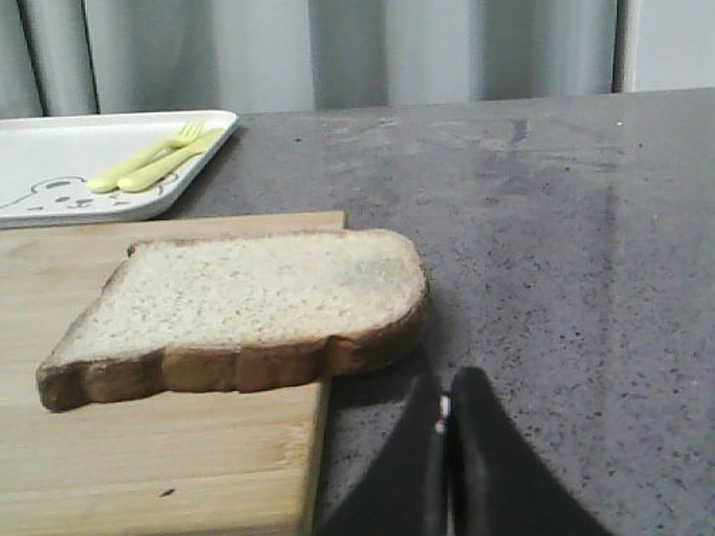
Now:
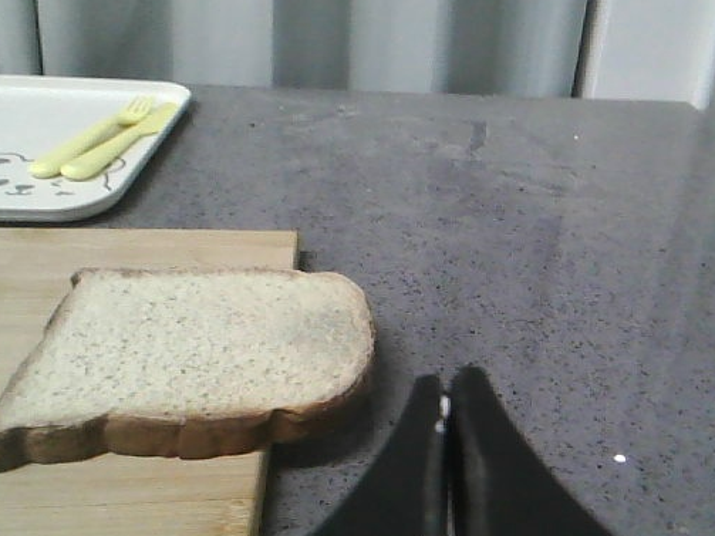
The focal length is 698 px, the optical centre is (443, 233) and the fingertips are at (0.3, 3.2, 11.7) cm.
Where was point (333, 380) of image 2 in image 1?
[387, 311]
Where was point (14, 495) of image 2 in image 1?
[75, 429]
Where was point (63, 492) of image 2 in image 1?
[122, 425]
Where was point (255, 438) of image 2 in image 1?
[311, 368]
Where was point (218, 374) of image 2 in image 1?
[272, 313]
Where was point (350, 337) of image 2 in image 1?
[401, 278]
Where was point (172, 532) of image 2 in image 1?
[232, 451]
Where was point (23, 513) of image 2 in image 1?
[83, 444]
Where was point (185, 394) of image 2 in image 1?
[240, 329]
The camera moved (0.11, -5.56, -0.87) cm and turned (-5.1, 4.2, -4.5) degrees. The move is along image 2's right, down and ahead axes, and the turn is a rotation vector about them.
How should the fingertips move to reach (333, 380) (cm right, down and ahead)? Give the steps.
Match in image 1: (387, 311)
Lens distortion: small
Corrected for the turn = (387, 311) rotated by (5.1, -4.2, 4.5) degrees = (332, 242)
Shift in y = 242 - 380 = -138 px
Pixels from centre = 242 - 233 = 9 px
Depth = (focal length · move down - pixels from centre · move ahead) / shift = (698 · (-5.56) - 9 · (-0.87)) / (-138) = (-3880.88 - (-7.83)) / (-138) = -3873.05 / (-138) = 28.1 cm
Right of the camera = (x - centre x) · depth / focal length = (333 - 443) · 28.1 / 698 = -4.4 cm
Down from the camera = (y - centre y) · depth / focal length = (380 - 233) · 28.1 / 698 = 5.9 cm
Offset = (right, down, depth) - fingertips = (-4.4, 5.9, 28.1) - (0.3, 3.2, 11.7) = (-4.7, 2.7, 16.4) cm
Between the fingers? no
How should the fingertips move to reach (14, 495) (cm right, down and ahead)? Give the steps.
Match in image 1: (75, 429)
Lens distortion: small
Corrected for the turn = (75, 429) rotated by (5.1, -4.2, 4.5) degrees = (2, 338)
Shift in y = 338 - 495 = -157 px
Pixels from centre = 338 - 233 = 105 px
Depth = (focal length · move down - pixels from centre · move ahead) / shift = (698 · (-5.56) - 105 · (-0.87)) / (-157) = (-3880.88 - (-91.35)) / (-157) = -3789.53 / (-157) = 24.1 cm
Right of the camera ≈ -14.6 cm
Down from the camera ≈ 8.9 cm
Offset = (right, down, depth) - fingertips = (-14.6, 8.9, 24.1) - (0.3, 3.2, 11.7) = (-14.9, 5.7, 12.4) cm
Between the fingers? no
